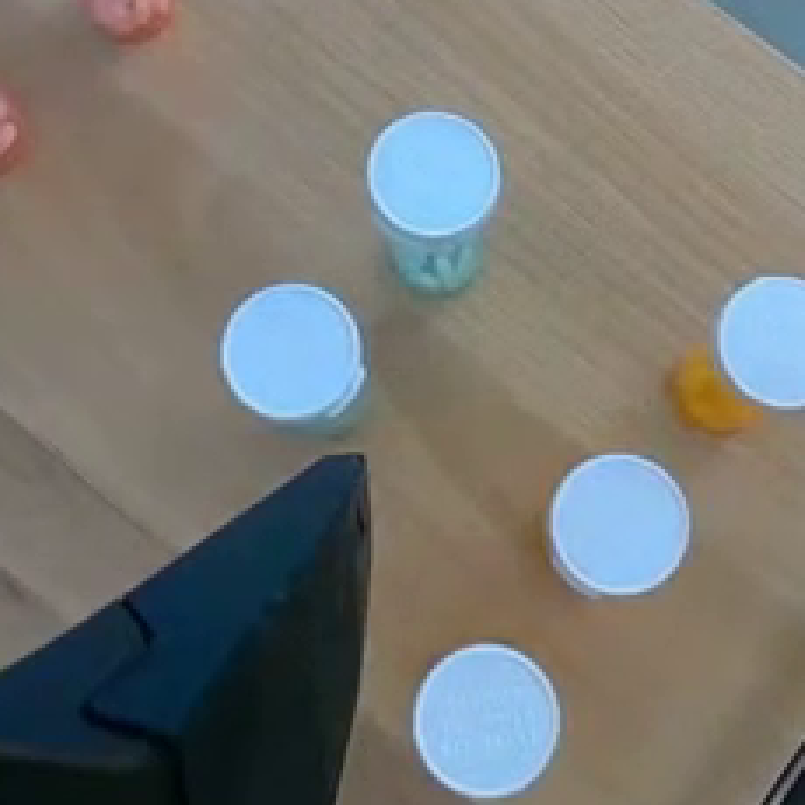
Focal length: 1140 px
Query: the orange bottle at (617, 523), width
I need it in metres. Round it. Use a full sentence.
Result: The breadth of the orange bottle at (617, 523) is about 0.03 m.
